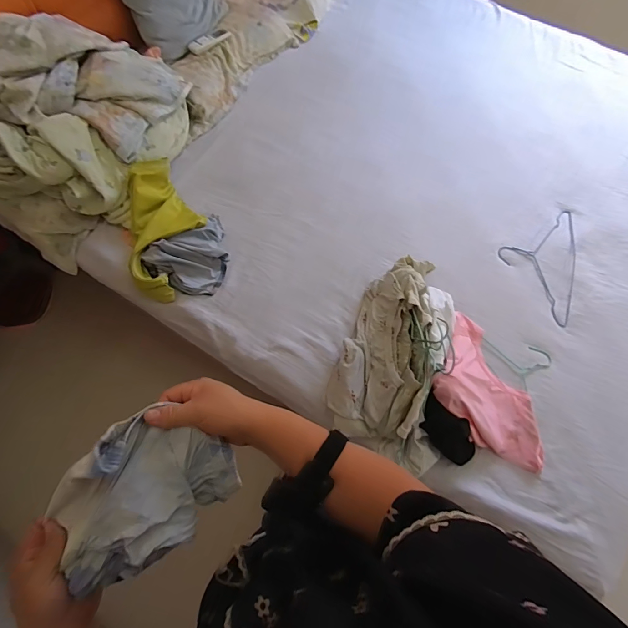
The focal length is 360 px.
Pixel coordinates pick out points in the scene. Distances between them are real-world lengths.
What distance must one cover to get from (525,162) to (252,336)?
1011mm

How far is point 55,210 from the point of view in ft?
3.241

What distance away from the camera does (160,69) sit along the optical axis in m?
1.084

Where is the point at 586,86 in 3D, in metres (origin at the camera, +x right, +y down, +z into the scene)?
(1.006, -0.840, 1.328)

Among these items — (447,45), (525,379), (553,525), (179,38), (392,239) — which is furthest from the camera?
(447,45)

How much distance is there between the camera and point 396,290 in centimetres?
89.1

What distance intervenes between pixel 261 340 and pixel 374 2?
1.515 meters

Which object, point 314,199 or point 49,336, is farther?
point 49,336

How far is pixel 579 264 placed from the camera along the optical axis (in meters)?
1.050

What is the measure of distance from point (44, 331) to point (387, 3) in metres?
2.023

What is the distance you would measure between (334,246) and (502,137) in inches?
27.55

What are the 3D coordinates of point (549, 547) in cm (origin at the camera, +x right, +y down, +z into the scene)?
(50.8, 50.3, 77.5)

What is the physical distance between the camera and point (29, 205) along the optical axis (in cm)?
98.2

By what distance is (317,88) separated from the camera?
4.254 feet

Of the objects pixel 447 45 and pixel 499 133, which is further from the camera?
pixel 447 45

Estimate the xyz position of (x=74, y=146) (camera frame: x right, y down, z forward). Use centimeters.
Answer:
(-60.6, -42.3, 91.1)

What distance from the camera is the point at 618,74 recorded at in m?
1.341

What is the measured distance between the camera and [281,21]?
1336mm

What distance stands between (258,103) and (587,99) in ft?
3.865

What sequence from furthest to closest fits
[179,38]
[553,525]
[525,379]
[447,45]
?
[447,45], [179,38], [525,379], [553,525]

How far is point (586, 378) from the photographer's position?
0.919 meters

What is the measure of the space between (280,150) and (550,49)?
119.7 centimetres
